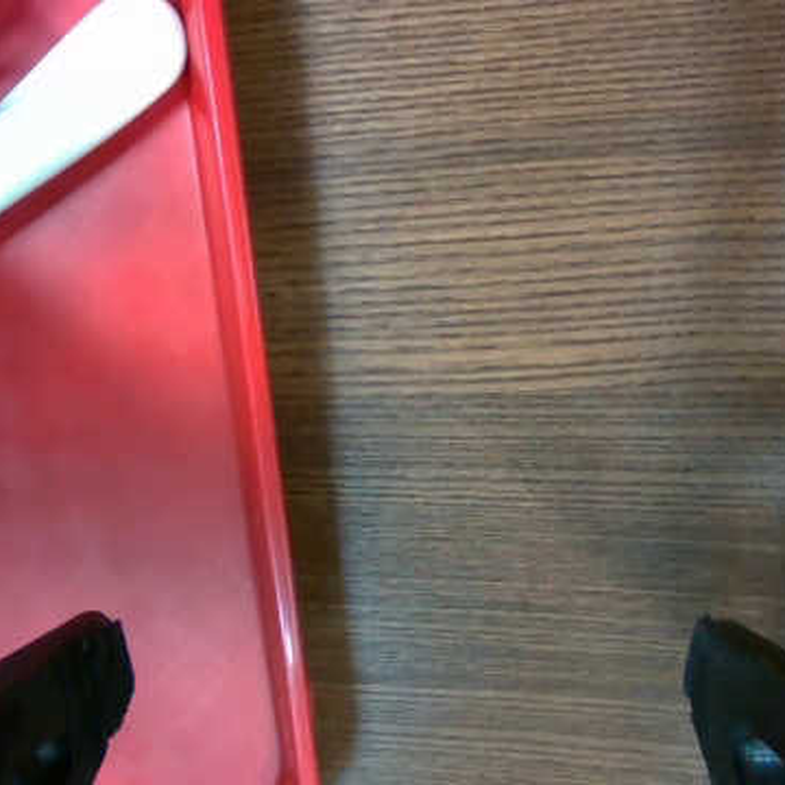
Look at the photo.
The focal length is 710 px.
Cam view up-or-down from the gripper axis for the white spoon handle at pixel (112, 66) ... up
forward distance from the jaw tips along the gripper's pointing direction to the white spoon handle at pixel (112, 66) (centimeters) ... 9.1
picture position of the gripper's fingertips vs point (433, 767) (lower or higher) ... higher
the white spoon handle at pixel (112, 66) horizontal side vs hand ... left
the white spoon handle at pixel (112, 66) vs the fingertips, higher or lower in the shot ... higher
